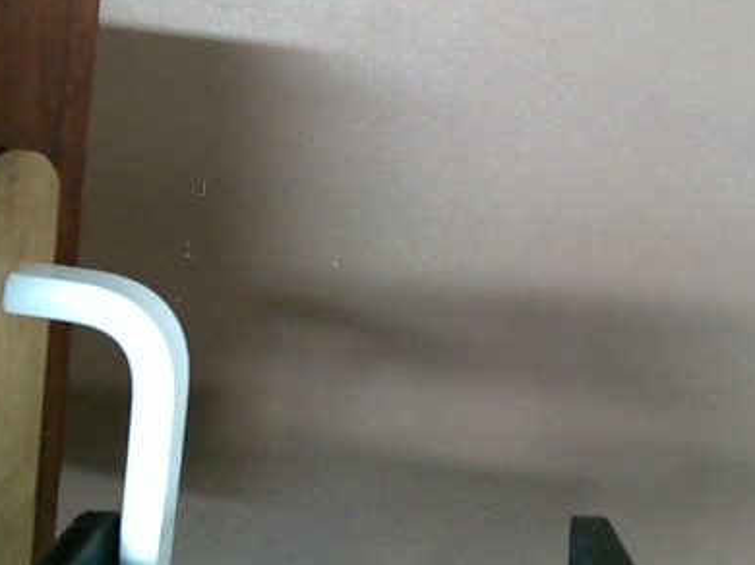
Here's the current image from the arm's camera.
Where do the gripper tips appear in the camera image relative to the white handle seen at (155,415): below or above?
below
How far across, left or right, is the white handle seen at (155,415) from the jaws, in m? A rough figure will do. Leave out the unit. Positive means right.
-0.03
